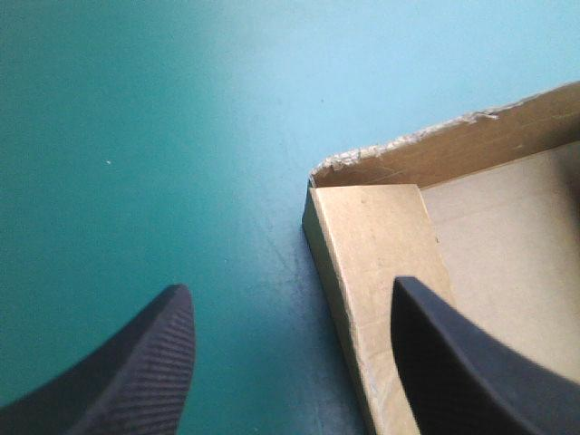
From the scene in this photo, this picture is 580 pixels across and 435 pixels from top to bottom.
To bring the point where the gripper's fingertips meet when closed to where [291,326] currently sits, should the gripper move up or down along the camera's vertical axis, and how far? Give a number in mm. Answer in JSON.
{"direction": "down", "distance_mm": 67}

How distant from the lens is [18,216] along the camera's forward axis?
0.35m

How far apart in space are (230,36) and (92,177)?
0.16 m

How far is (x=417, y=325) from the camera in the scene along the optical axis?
9.8 cm

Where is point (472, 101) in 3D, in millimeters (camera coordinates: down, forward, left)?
(-76, 364, -150)

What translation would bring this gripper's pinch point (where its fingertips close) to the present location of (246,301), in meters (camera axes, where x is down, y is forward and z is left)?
(0.049, 0.219, 0.031)

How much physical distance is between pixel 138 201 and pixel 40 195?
78 millimetres

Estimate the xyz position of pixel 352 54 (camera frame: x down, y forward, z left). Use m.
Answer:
(-0.118, 0.376, -0.056)

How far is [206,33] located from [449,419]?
36.2 centimetres

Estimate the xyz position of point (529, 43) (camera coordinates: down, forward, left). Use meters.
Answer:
(-0.124, 0.372, -0.200)

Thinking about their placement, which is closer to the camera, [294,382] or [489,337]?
[489,337]

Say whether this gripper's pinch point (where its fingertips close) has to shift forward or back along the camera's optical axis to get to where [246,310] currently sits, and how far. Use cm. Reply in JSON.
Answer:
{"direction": "forward", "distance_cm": 21.8}

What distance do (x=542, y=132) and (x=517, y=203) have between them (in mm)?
68

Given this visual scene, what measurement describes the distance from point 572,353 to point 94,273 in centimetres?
35.5

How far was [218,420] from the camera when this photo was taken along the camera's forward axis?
0.32 metres

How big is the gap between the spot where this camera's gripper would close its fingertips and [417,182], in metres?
0.23

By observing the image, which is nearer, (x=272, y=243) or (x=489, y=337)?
(x=489, y=337)

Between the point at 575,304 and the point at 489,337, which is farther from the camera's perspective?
the point at 575,304

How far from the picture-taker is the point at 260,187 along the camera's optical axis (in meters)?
0.36

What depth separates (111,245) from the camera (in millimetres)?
350

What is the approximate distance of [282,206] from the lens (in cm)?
35.4

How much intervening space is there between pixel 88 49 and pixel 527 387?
1.327 ft

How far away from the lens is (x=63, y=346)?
1.100 feet

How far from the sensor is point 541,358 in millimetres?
320

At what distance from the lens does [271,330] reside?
33.5 cm
